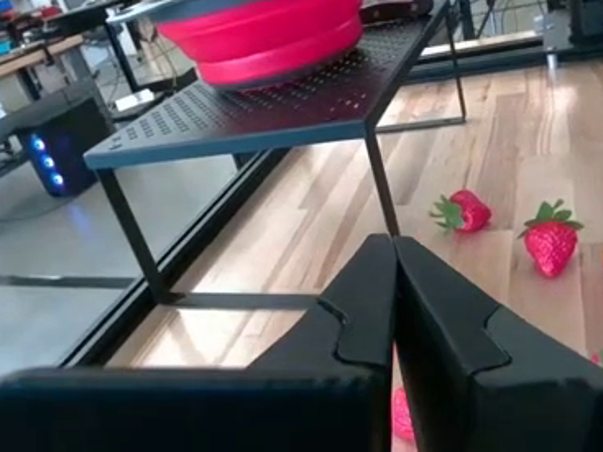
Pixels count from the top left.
With respect to the fingers, the fruit near (551, 239) is located on the right.
The z-distance from the camera to the fruit near (551, 239) is thirty-five centimetres.
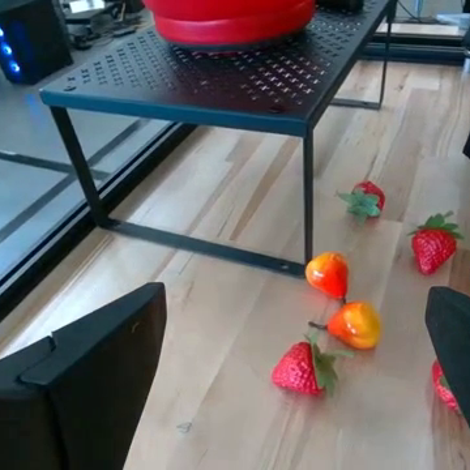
With respect to the fingers, the black perforated metal stand near (261, 90) is located on the left.
The z-distance from the camera to the black perforated metal stand near (261, 90) is twenty-nine centimetres.
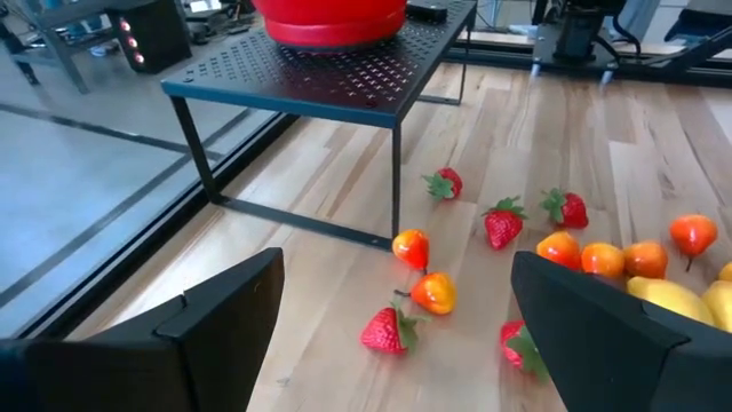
With respect to the fingers, the black perforated metal stand near (357, 87) is located on the left.
The z-distance from the camera to the black perforated metal stand near (357, 87) is twenty-nine centimetres.
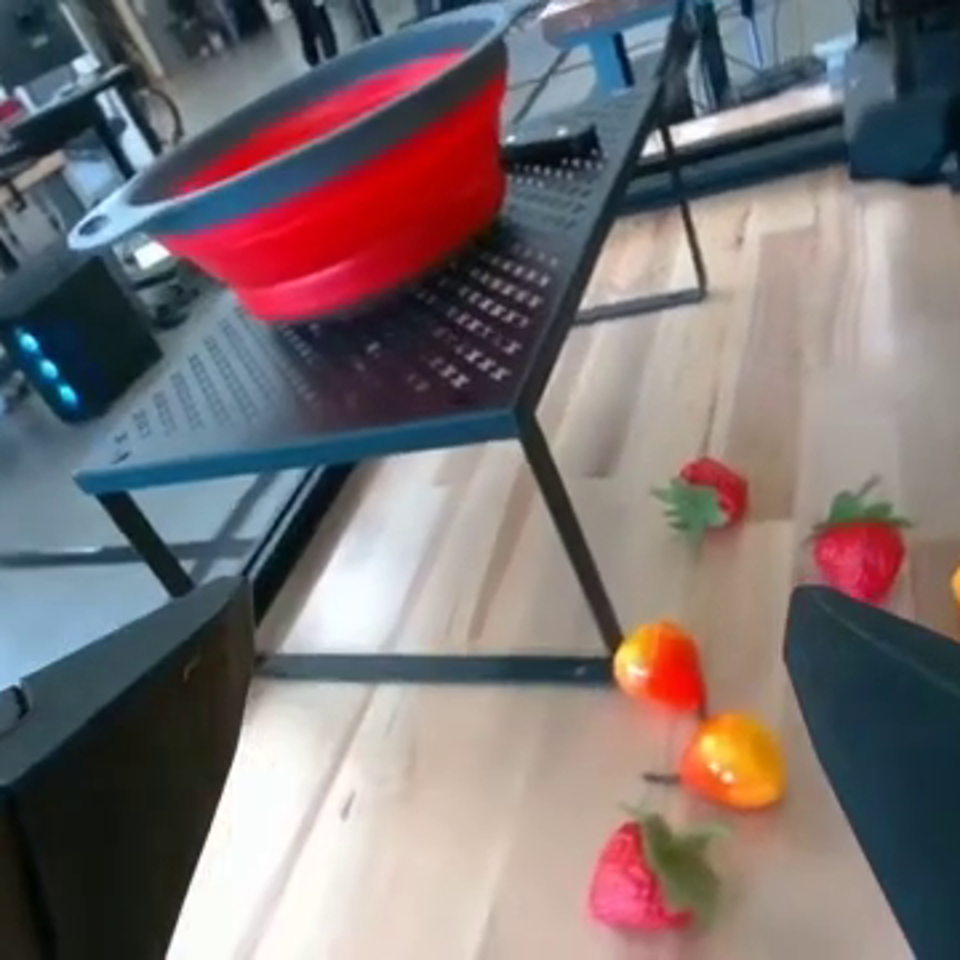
With respect to the fingers, the bowl near (334, 188) is located on the left.
The z-distance from the camera to the bowl near (334, 188) is thirty-three centimetres.
